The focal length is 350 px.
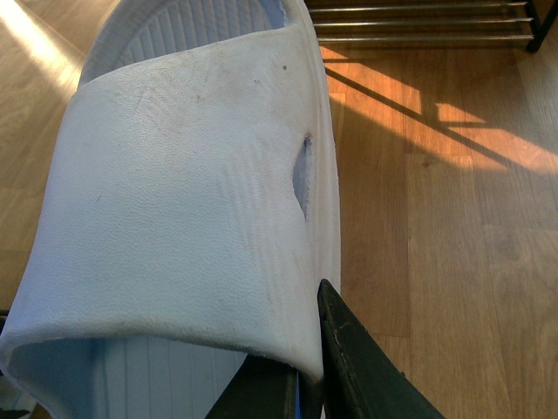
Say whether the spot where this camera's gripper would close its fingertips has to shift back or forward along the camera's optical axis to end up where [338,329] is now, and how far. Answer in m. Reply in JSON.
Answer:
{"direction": "back", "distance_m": 0.029}

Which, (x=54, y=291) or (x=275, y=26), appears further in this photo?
(x=275, y=26)

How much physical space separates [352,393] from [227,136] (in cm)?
5.8

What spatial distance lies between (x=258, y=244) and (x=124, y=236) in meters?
0.028

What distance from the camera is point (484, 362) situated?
0.441 metres

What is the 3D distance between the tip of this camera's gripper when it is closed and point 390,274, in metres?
0.451

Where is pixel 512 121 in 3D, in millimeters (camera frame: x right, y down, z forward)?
(421, -166, 621)

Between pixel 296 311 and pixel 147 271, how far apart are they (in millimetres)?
31

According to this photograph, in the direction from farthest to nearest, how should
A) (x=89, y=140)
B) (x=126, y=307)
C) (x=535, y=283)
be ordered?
(x=535, y=283)
(x=89, y=140)
(x=126, y=307)

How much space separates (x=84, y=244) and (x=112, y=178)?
0.016 m

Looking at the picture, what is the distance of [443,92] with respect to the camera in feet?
2.234

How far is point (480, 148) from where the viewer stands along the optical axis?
1.979 ft

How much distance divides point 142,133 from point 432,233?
1.755ft

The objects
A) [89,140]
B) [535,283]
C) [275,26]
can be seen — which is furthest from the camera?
[535,283]

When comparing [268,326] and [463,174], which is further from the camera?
[463,174]

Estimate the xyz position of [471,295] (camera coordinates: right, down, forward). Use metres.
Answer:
(0.271, 0.115, 0.486)

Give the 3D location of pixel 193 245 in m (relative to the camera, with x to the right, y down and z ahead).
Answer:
(-0.017, 0.006, 0.069)

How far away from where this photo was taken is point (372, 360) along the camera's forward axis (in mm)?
66

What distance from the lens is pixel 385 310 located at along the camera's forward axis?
0.493 metres

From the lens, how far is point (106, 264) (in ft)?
0.229

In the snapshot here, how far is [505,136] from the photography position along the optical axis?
60.8cm

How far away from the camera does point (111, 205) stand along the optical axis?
0.246 feet

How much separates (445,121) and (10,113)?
0.961m

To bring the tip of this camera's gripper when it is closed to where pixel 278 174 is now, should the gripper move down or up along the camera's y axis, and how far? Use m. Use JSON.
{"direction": "up", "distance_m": 0.032}

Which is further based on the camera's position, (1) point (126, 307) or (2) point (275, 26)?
(2) point (275, 26)

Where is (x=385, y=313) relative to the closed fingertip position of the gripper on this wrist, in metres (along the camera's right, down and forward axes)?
(0.143, 0.119, 0.390)

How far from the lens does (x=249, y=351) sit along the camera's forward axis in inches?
2.53
